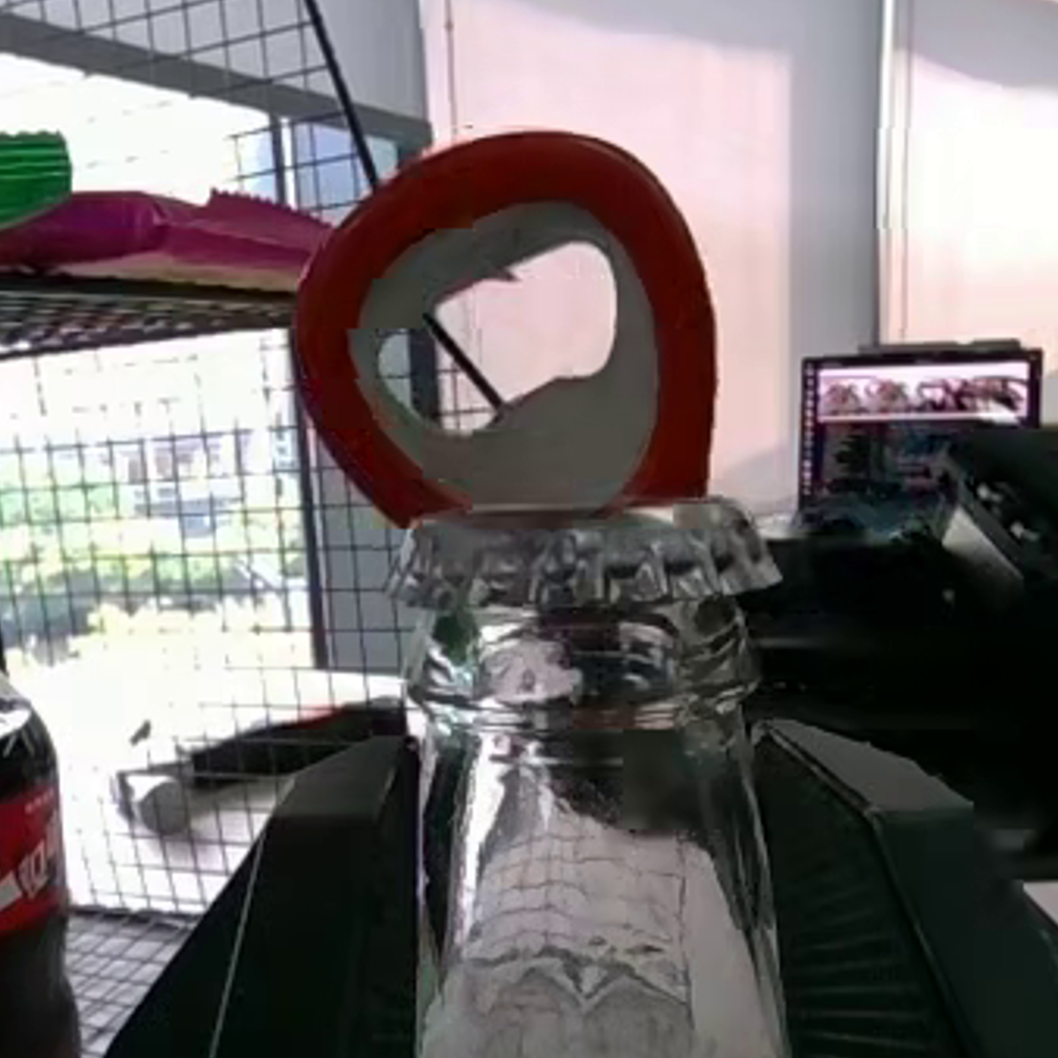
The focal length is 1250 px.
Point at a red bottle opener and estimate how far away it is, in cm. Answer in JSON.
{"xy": [608, 436], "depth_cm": 10.0}
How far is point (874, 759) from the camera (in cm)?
9.5
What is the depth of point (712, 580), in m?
0.10
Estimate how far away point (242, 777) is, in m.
0.60
